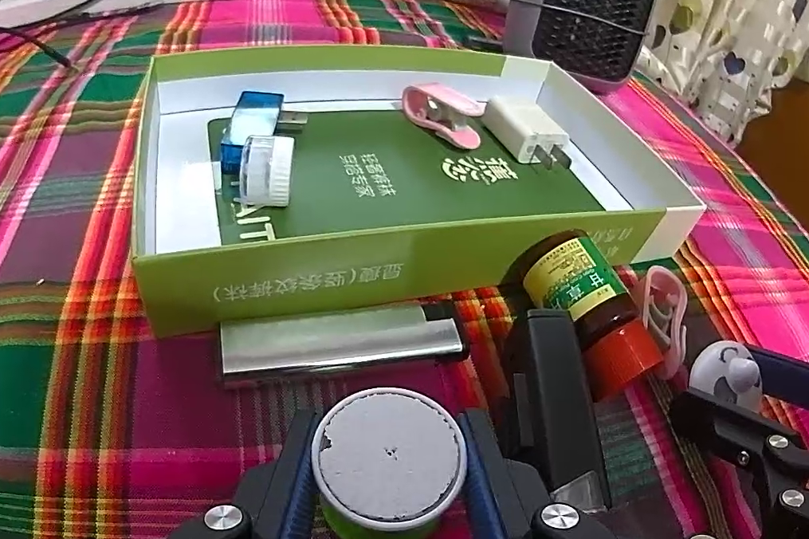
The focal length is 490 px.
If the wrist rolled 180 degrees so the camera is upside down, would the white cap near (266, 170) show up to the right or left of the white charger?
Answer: right
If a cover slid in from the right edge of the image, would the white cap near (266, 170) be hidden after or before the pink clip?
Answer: after
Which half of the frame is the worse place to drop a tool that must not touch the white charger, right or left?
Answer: right
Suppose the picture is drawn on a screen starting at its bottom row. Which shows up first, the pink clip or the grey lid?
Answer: the grey lid
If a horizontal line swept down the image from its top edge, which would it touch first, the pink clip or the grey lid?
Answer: the pink clip
